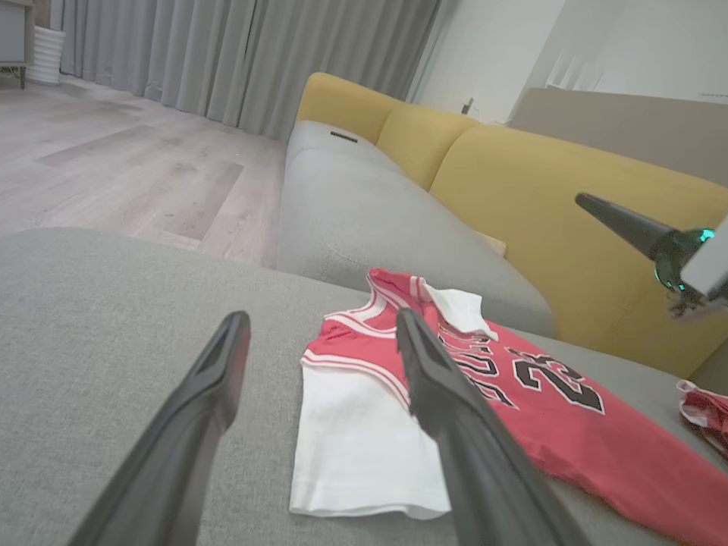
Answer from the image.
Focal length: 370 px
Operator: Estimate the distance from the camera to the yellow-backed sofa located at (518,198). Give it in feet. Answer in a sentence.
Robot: Relative to the camera, the yellow-backed sofa located at (518,198) sits at a depth of 3.8 ft.
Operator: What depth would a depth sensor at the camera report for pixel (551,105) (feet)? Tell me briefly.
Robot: The depth of pixel (551,105) is 5.4 ft.
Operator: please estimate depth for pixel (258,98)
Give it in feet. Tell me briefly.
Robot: From the lens, pixel (258,98) is about 11.0 ft away.
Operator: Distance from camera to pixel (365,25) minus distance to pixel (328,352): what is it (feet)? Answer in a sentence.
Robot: Relative to the camera, pixel (365,25) is deeper than pixel (328,352) by 9.7 ft.
